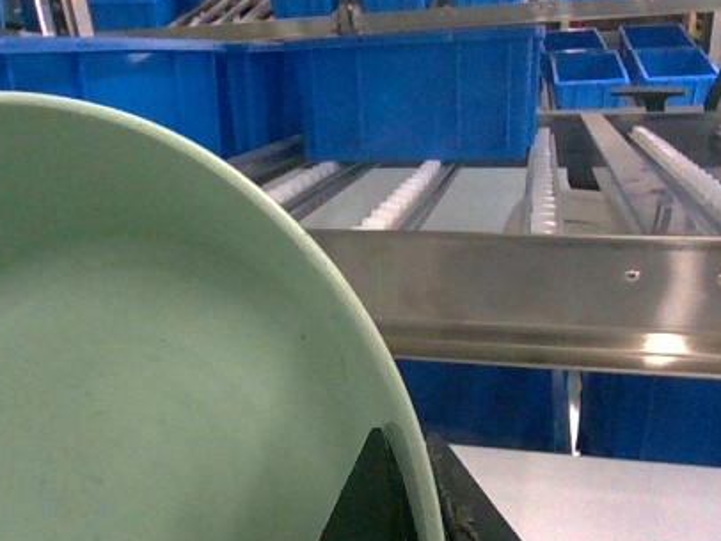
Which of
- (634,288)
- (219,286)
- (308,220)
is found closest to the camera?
(219,286)

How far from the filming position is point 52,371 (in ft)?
0.41

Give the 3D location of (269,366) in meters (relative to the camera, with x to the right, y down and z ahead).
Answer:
(-0.014, 0.015, 0.109)

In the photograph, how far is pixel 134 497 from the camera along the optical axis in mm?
124

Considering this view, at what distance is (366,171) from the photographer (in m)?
1.01

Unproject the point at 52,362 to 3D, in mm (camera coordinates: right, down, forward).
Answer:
(-55, 17, 126)

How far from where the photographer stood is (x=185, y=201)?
0.09 m

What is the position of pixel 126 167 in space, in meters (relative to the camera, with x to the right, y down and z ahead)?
(-0.029, -0.013, 0.090)

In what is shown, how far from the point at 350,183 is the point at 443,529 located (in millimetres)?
921

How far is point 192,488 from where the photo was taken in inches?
4.83

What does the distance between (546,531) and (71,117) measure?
483 millimetres

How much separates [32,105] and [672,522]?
52.0 centimetres

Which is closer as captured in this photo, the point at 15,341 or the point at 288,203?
the point at 15,341

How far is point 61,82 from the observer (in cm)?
65.4

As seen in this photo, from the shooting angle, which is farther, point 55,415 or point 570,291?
point 570,291

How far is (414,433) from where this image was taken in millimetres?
82

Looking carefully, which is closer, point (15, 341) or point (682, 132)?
point (15, 341)

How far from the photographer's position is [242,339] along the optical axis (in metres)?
0.12

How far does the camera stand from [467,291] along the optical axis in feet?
1.71

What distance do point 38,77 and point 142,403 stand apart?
0.59m

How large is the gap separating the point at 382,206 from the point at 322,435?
609mm

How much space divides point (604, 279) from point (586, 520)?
0.17m

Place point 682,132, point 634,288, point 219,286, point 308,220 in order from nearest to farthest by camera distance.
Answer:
1. point 219,286
2. point 634,288
3. point 308,220
4. point 682,132
